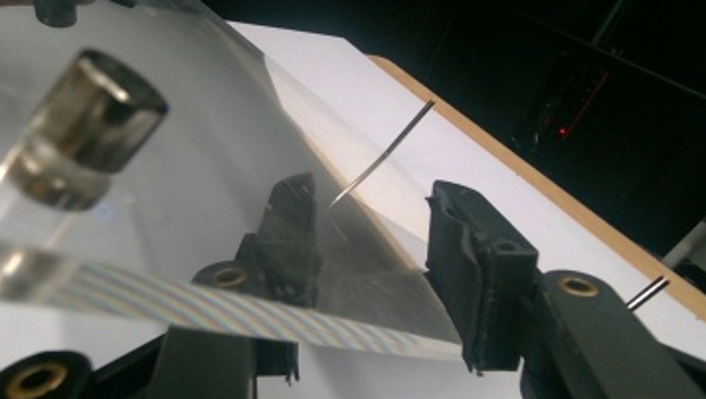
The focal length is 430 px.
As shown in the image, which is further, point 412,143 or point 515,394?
point 412,143

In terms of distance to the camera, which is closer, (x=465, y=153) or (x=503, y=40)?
(x=465, y=153)

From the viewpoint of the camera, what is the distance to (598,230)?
1.595 feet

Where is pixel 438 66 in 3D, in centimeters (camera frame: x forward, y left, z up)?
(159.4, -31.2, 49.3)

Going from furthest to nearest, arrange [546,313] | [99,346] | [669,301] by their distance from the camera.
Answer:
[669,301], [99,346], [546,313]

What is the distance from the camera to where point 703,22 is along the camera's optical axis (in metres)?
1.50

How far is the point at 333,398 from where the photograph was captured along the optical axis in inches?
7.90

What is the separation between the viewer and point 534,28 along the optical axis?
120.5 cm

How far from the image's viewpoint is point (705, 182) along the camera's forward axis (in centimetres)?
144.4

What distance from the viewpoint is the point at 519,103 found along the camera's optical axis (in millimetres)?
1592

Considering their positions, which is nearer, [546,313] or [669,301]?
[546,313]

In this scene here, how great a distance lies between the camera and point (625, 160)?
163.1 centimetres

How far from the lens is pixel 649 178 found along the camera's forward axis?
5.071 ft

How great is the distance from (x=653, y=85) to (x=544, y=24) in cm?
32.9

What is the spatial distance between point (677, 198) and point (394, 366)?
1661mm

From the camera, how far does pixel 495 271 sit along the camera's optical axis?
0.241 ft

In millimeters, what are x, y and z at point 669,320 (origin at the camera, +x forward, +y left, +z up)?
(353, -249, -96)

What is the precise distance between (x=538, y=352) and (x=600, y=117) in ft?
6.55

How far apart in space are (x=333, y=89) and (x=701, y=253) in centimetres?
154.3

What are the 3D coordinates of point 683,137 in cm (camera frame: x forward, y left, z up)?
(147.0, -109.0, 20.7)

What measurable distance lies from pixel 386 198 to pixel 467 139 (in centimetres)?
22.3

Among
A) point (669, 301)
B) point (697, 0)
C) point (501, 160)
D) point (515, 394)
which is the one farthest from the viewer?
point (697, 0)

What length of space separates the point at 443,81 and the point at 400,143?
1.30 meters
